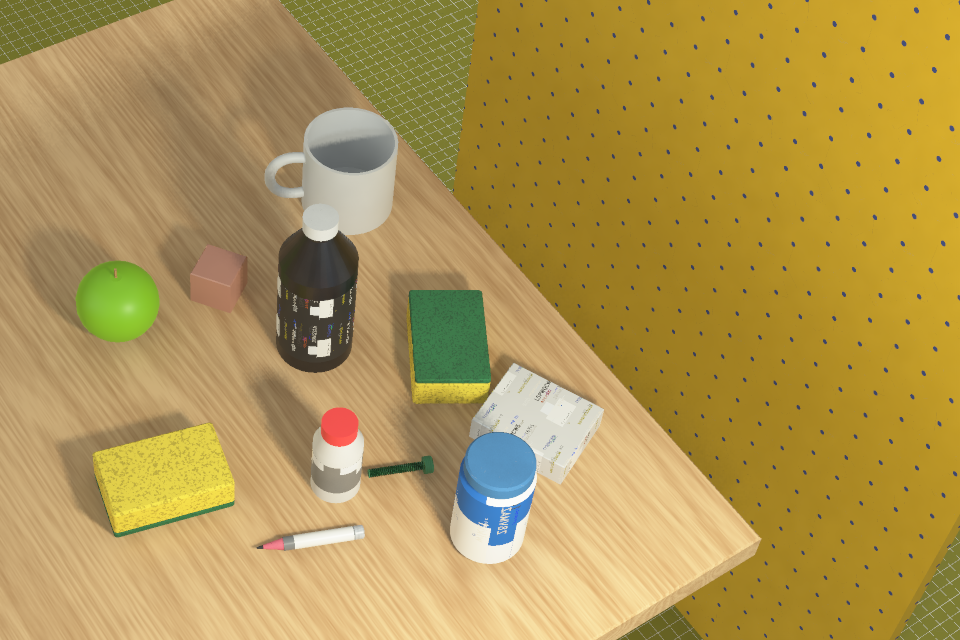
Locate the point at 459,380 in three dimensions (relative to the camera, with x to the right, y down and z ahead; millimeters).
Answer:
(-18, 52, 1592)

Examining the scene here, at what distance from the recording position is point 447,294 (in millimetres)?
1650

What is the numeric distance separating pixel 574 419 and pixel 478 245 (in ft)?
0.76

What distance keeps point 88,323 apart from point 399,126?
56.68 inches

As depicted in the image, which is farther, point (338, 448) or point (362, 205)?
point (362, 205)

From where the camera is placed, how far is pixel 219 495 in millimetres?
1509

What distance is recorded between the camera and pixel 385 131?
1.72 m

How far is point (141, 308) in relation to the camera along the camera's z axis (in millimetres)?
1586

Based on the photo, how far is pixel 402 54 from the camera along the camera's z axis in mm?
3084

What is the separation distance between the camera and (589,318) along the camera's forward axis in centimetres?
234.0

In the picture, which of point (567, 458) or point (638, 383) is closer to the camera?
point (567, 458)

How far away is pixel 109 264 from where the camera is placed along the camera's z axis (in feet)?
5.24

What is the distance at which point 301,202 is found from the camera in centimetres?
175.0

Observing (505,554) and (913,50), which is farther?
(913,50)

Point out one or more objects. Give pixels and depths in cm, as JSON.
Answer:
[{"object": "bottle", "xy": [316, 293], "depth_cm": 154.0}, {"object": "mug", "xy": [346, 152], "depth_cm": 176.3}]

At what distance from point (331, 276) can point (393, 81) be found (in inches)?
60.99

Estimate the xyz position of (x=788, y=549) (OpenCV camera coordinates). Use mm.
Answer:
(364, 271, 2172)

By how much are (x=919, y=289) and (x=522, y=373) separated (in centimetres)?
42.7
